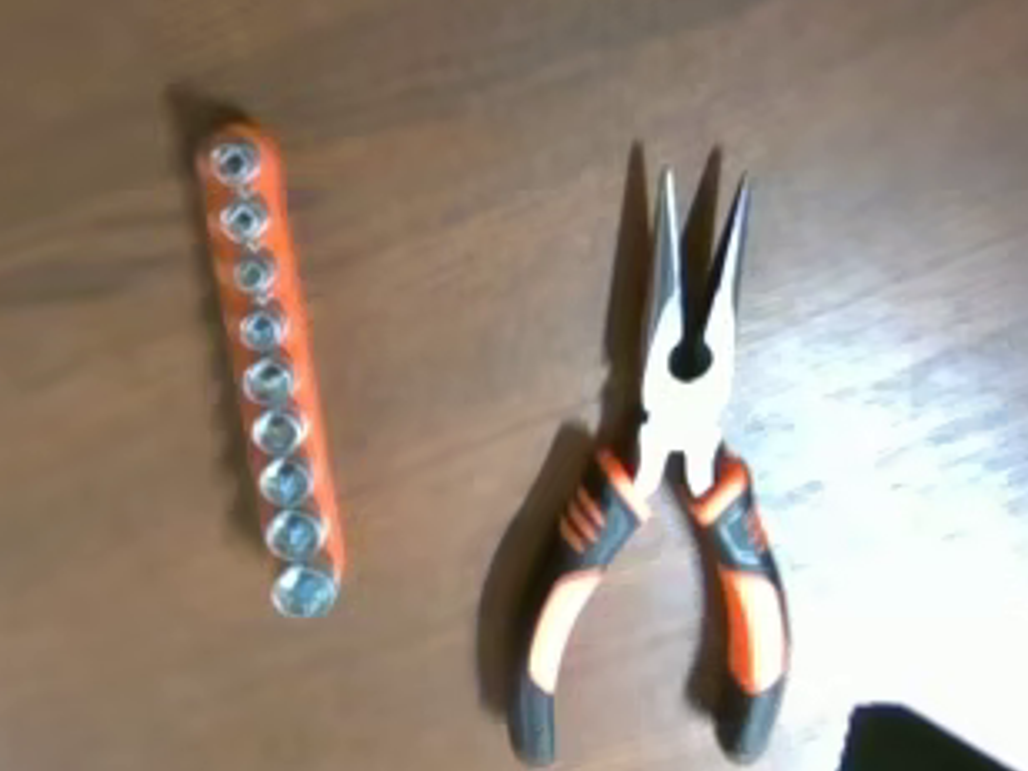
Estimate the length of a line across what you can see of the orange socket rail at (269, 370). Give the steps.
Physical size ≈ 2.0 cm
Edges: (234, 376), (313, 363)
Size in the image = √((313 - 234)² + (376 - 363)²) = 80 px
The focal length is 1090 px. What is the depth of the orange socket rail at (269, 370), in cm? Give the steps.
Depth = focal length × physical size / size in the image = 1090 × 2.0 / 80 = 27.2 cm
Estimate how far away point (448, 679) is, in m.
0.30
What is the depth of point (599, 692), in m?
0.31
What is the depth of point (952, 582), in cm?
29.8
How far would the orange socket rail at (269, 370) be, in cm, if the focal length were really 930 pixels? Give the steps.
Depth = focal length × physical size / size in the image = 930 × 2.0 / 80 = 23.2 cm
